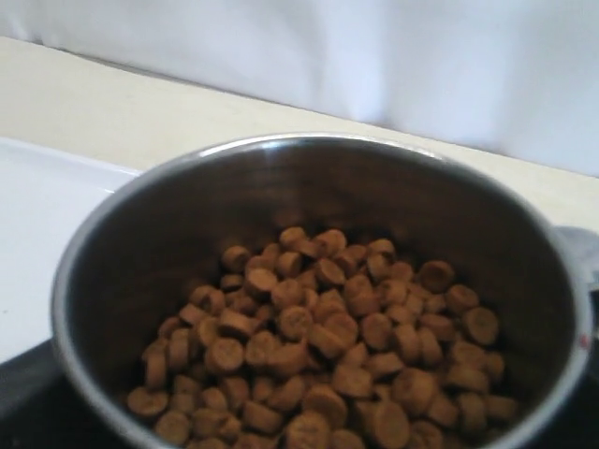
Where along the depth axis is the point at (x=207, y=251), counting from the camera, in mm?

131 mm

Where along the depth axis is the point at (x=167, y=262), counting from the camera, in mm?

121 mm

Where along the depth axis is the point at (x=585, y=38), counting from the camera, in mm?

339 mm

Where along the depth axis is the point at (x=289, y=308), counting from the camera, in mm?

97 mm

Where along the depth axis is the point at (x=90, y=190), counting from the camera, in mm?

335 mm

